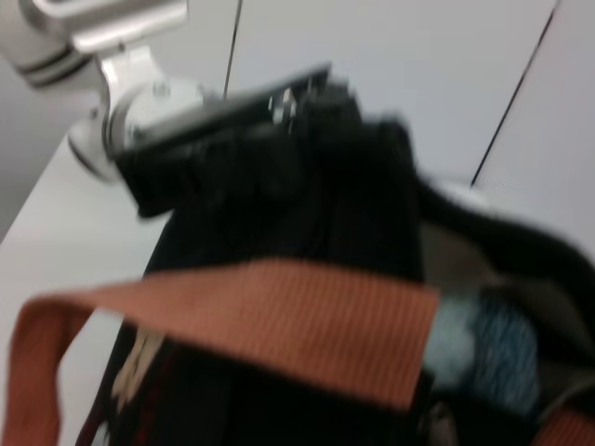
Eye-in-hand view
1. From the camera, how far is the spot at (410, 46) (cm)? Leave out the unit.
73
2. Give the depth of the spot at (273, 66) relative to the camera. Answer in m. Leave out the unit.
0.73
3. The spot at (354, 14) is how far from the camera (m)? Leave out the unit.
0.70
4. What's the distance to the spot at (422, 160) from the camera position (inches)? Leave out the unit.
33
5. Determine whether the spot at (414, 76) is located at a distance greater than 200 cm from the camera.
no
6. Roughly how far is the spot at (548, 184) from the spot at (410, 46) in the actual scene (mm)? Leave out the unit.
247
